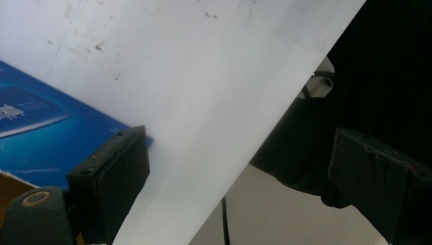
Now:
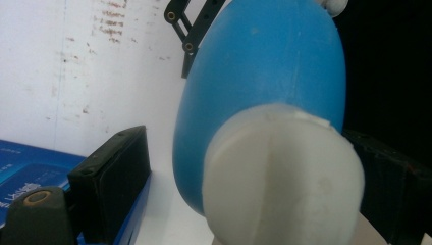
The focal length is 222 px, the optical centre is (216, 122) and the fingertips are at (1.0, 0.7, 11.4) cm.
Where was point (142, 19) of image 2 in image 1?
out of view
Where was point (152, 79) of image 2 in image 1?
[189, 34]
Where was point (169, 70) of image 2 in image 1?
[212, 31]
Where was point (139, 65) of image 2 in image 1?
[179, 14]
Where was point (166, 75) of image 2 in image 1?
[207, 35]
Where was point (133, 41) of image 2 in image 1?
out of view
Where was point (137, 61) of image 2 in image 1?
[179, 8]
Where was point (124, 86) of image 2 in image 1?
[155, 32]
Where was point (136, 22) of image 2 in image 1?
out of view
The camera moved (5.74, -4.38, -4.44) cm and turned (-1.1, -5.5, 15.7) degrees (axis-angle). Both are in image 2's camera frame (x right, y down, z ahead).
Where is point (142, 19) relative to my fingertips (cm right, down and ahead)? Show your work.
In image 1: out of view, so can't triangulate
Depth by eye ≈ 30.5 cm
Right of the camera = (x - centre x) × depth / focal length = (142 - 216) × 30.5 / 222 = -10.2 cm
Down from the camera = (y - centre y) × depth / focal length = (19 - 122) × 30.5 / 222 = -14.2 cm
From the fingertips = (right, down, depth) - fingertips = (-10.2, -14.2, 30.5) - (1.0, 0.7, 11.4) = (-11.2, -14.9, 19.1) cm
Between the fingers? no
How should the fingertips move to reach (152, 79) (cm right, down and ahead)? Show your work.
In image 1: (189, 34)
Lens distortion: small
With the camera's turn undone = (189, 34) rotated by (1.1, 5.5, -15.7) degrees = (187, 38)
Shift in y = 38 - 79 = -41 px
Pixels from centre = 38 - 122 = -84 px
Depth = (focal length × move down - pixels from centre × move ahead) / shift = (222 × (-4.38) - (-84) × (-4.44)) / (-41) = (-972.36 - 372.96) / (-41) = -1345.32 / (-41) = 32.8 cm
Right of the camera = (x - centre x) × depth / focal length = (152 - 216) × 32.8 / 222 = -9.5 cm
Down from the camera = (y - centre y) × depth / focal length = (79 - 122) × 32.8 / 222 = -6.4 cm
From the fingertips = (right, down, depth) - fingertips = (-9.5, -6.4, 32.8) - (1.0, 0.7, 11.4) = (-10.5, -7.1, 21.4) cm
Between the fingers? no
